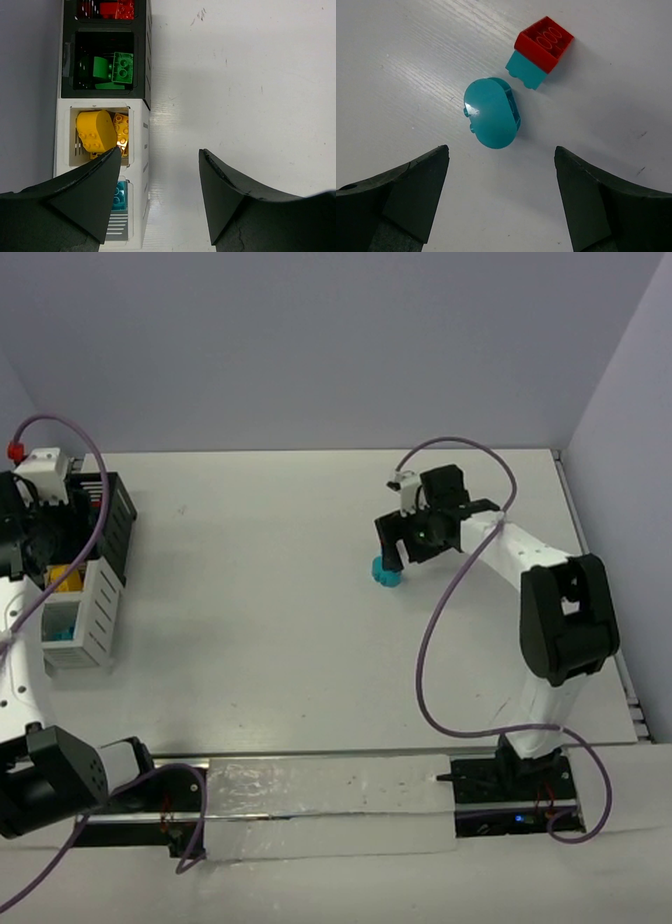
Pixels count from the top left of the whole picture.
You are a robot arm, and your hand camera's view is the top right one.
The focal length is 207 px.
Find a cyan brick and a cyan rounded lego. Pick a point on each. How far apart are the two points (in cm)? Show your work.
Cyan brick: at (524, 70), depth ≈ 16.3 cm
Cyan rounded lego: at (492, 113), depth ≈ 17.6 cm
Difference across the image ≈ 4.2 cm
Depth difference = 17.6 − 16.3 = 1.3 cm
Straight-line distance = √(difference across the image² + depth difference²) = √(4.2² + 1.3²) = 4.4 cm
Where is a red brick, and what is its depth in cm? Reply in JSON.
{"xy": [543, 40], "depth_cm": 14.9}
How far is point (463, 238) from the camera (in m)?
0.259
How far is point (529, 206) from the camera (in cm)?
23.1
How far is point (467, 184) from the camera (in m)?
0.237
